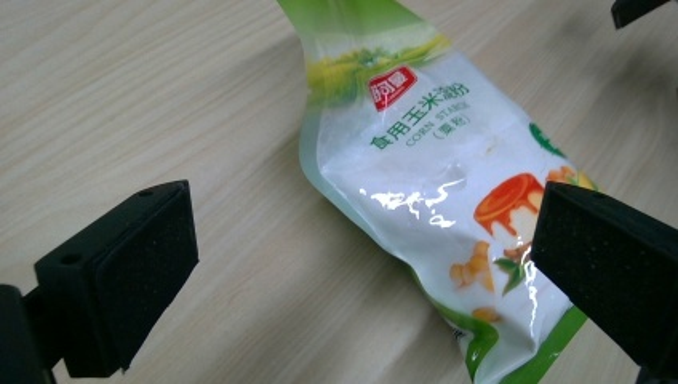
the spot at [453, 197] compared to the spot at [115, 77], nearer ... the spot at [453, 197]
pixel of the bag ... [424, 160]
the spot at [229, 365] camera range ... 0.150 meters
